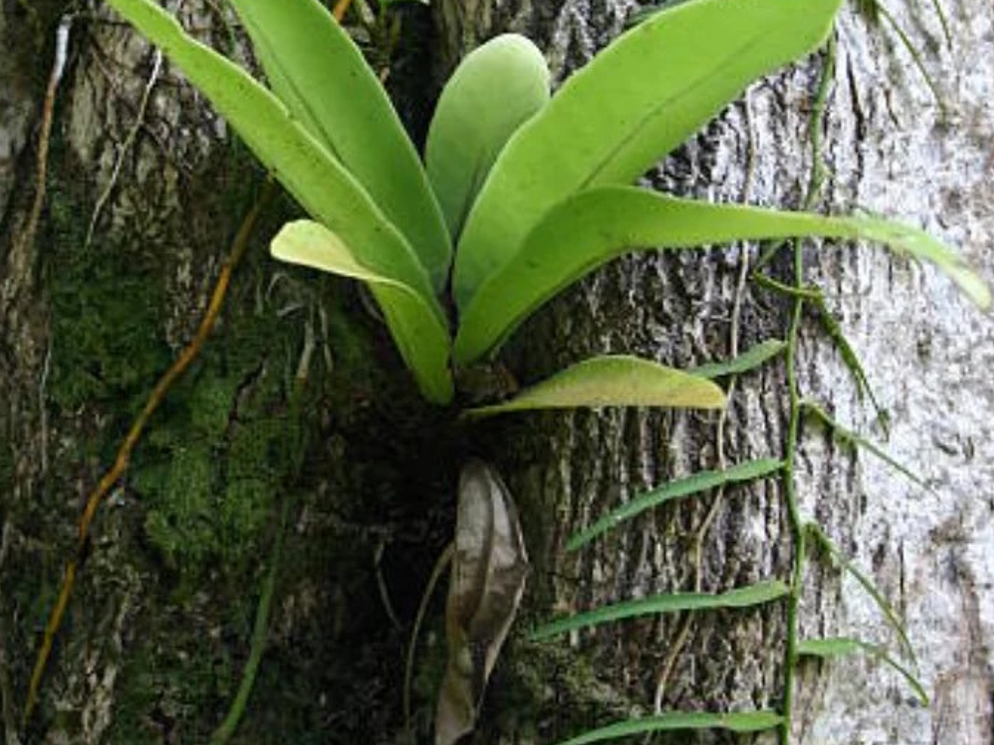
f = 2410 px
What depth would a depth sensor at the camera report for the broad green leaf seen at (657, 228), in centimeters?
82.0cm.

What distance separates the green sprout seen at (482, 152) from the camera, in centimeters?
90.9cm.

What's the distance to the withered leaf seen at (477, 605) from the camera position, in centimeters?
88.8cm.

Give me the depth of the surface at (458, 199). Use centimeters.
91.6cm.

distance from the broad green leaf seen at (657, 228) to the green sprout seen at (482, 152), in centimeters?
11.1cm.

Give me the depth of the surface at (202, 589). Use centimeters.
94.2cm.

